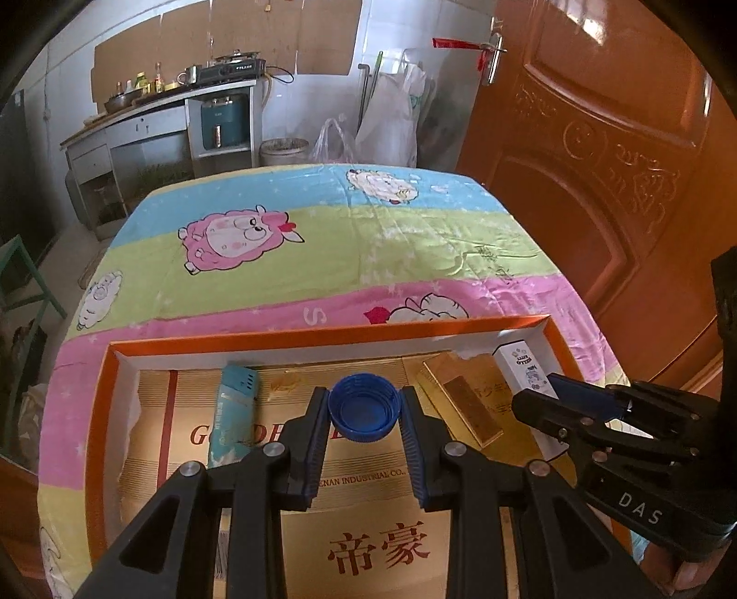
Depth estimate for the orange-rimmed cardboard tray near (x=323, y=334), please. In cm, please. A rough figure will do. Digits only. 15
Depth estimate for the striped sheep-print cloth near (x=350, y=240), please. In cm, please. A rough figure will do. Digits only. 25
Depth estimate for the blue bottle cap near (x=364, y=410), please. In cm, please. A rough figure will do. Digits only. 12
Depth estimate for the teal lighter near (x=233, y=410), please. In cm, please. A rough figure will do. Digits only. 13
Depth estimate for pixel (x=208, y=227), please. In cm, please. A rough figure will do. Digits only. 25
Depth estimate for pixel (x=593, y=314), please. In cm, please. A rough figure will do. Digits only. 44
